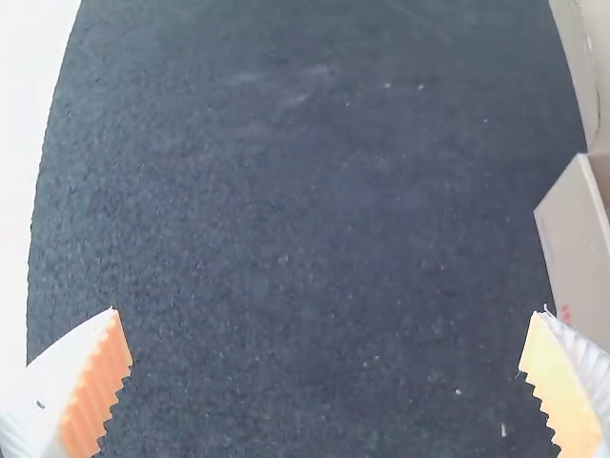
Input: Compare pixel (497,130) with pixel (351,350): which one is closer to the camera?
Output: Pixel (351,350).
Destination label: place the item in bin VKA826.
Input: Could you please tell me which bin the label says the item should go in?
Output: Bin VKA826
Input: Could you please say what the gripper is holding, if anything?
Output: The gripper isn't holding anything; its jaws are open and apart.
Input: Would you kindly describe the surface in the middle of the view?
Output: A dark, textured, speckled surface
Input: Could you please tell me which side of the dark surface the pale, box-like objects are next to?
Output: The right side
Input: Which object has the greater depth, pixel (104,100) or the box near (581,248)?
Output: Pixel (104,100).
